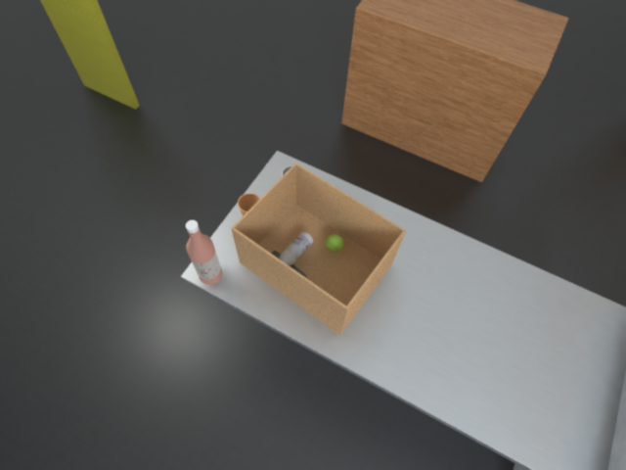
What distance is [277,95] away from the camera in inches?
106.95

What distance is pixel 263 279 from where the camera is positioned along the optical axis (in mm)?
1427

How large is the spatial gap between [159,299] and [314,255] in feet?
3.041

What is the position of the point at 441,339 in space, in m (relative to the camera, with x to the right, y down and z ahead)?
(0.389, 0.315, 1.355)

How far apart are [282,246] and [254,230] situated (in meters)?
0.131

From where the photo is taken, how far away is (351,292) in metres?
1.419

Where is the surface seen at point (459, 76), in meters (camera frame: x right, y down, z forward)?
(0.654, -0.707, 2.005)

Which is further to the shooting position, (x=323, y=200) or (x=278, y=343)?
(x=278, y=343)

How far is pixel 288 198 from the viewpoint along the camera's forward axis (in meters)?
1.486

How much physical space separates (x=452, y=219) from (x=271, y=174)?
110.5 centimetres

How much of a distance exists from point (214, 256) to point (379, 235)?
501 millimetres

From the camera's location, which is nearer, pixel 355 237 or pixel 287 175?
pixel 287 175

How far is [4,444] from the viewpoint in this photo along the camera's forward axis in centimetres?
172.7

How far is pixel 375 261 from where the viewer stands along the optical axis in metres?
1.476

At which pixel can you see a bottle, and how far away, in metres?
(296,249), 1.428 metres

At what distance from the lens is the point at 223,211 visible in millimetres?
2287

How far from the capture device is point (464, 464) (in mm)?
1744

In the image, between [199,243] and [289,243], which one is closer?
[199,243]
